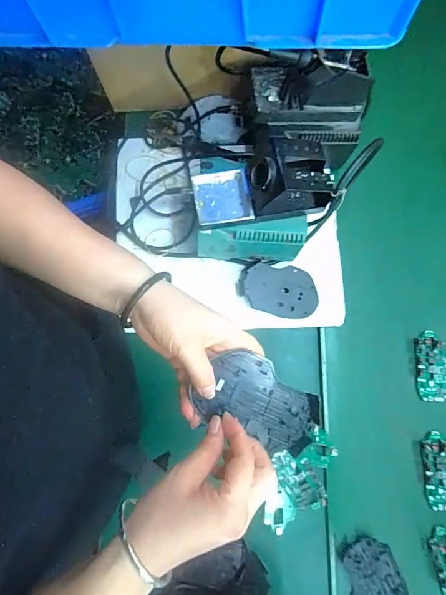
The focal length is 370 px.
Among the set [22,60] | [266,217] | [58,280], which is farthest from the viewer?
[22,60]

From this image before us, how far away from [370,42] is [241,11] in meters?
0.13

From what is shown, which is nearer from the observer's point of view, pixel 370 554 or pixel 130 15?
pixel 130 15

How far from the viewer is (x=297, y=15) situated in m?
0.34

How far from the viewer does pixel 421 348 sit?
20.84 inches

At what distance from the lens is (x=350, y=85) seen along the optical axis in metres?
0.46

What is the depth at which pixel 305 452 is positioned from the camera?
0.48 m

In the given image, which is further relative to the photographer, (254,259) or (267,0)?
(254,259)

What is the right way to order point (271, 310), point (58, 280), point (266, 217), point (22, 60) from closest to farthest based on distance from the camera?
point (58, 280) → point (266, 217) → point (271, 310) → point (22, 60)

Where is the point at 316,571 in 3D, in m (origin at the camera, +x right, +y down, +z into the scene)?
(0.124, 0.361, 0.487)

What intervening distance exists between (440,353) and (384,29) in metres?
0.41

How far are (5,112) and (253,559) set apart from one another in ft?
3.33

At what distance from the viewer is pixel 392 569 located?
483mm

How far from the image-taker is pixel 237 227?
460 millimetres

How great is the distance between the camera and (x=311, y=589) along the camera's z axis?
1.572 feet

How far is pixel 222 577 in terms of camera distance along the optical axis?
1.512ft

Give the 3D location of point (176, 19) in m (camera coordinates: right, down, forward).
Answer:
(-0.045, -0.265, 0.344)

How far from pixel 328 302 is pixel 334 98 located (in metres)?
0.28

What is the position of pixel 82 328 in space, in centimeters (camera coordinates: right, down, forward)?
(-12.2, 2.6, 31.9)

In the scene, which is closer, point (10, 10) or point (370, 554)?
point (10, 10)

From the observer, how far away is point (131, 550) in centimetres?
24.8

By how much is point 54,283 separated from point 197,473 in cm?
19.3

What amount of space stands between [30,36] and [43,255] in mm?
238
